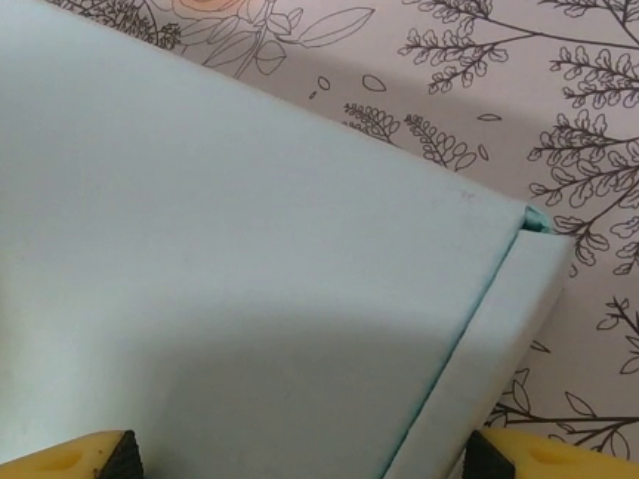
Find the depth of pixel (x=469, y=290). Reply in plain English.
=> About 87 mm.
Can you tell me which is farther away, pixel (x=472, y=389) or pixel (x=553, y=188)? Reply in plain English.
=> Pixel (x=553, y=188) is the more distant one.
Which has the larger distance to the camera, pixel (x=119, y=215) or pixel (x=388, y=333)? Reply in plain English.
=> pixel (x=119, y=215)
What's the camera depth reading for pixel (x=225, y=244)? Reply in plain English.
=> Looks like 102 mm.
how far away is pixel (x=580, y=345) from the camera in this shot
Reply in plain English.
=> Roughly 110 mm from the viewpoint.
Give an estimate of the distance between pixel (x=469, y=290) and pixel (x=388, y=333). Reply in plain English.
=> Straight line: 14 mm.
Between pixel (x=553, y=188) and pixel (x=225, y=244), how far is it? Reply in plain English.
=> 67 mm
